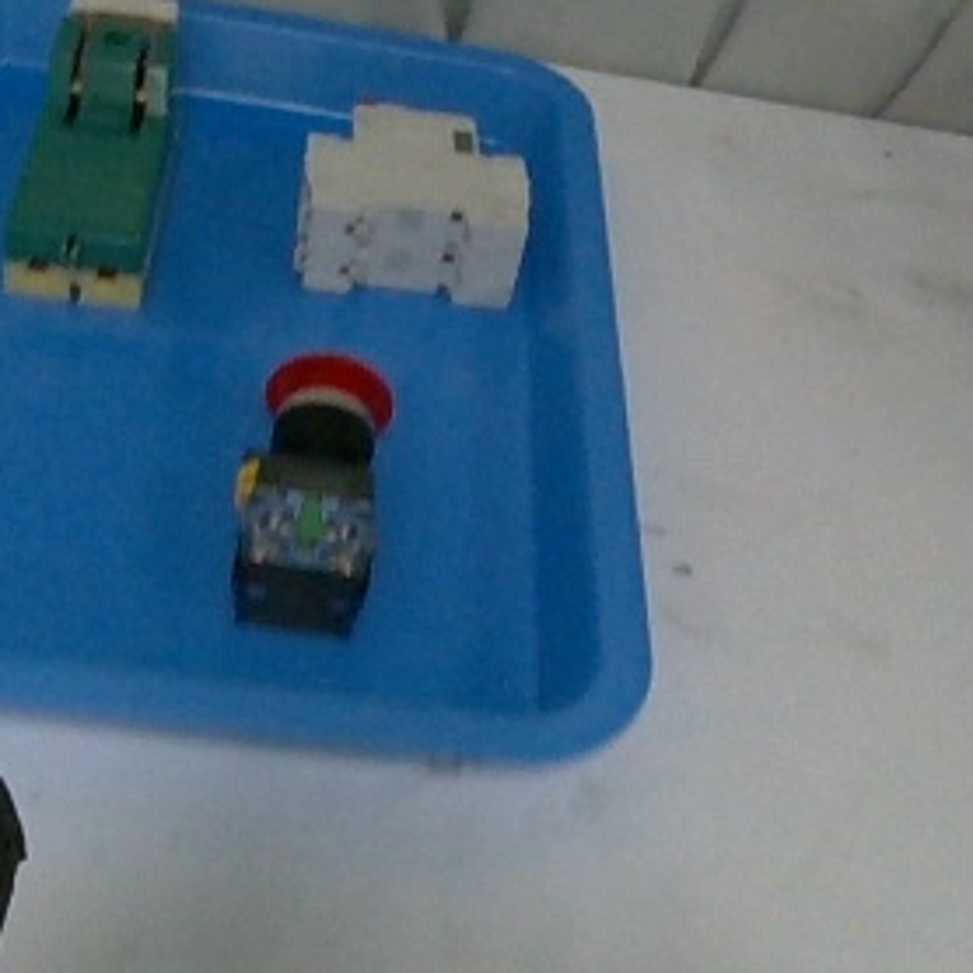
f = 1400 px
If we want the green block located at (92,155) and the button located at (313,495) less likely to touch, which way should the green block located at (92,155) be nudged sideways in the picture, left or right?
left

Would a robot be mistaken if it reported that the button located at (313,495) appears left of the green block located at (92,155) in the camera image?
yes

